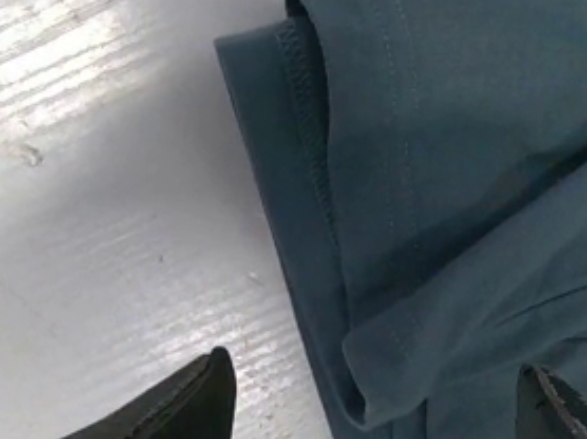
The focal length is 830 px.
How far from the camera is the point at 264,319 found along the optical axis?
23.7 cm

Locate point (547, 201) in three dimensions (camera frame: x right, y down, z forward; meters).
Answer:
(0.068, -0.005, 0.215)

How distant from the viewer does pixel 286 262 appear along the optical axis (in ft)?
0.75

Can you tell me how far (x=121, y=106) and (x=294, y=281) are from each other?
0.06 m

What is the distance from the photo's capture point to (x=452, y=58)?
0.21 m

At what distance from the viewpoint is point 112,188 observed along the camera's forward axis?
0.22 meters

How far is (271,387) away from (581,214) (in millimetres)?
101

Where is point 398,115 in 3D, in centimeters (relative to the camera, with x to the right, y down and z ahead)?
(2.7, -2.7, 21.2)

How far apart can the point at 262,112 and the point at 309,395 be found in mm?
85

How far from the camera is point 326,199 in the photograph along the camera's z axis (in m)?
0.22

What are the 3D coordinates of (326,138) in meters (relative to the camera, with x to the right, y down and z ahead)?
(0.009, -0.021, 0.216)

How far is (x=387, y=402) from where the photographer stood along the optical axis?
0.21 meters

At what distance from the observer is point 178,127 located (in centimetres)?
22.3

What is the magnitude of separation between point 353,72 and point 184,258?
70mm

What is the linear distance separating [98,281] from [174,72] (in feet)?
0.19

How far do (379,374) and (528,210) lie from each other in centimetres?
5.9

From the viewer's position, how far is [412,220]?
22.4 cm

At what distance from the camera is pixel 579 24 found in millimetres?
217
